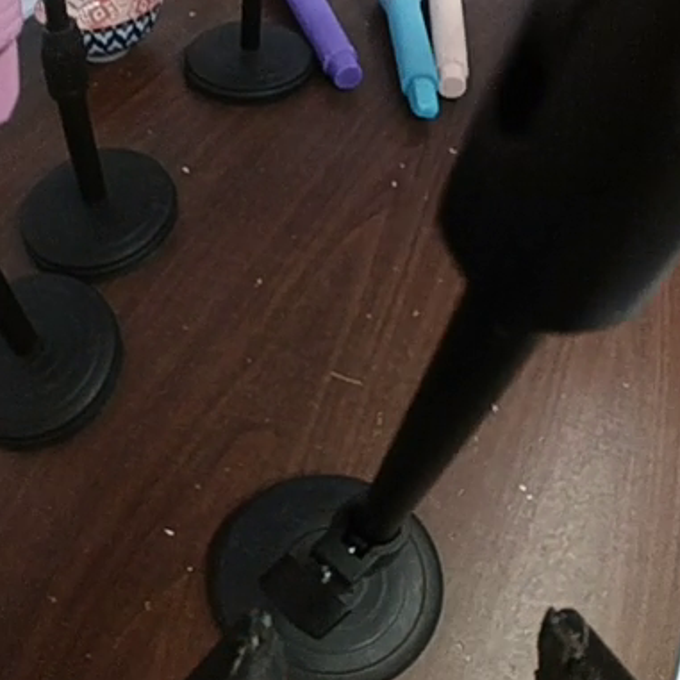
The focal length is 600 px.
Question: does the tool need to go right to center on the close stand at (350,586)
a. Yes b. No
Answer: b

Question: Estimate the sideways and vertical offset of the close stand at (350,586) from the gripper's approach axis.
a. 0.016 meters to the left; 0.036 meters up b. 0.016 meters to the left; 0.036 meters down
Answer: b

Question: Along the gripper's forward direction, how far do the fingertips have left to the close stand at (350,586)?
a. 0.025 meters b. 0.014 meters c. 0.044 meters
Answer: c

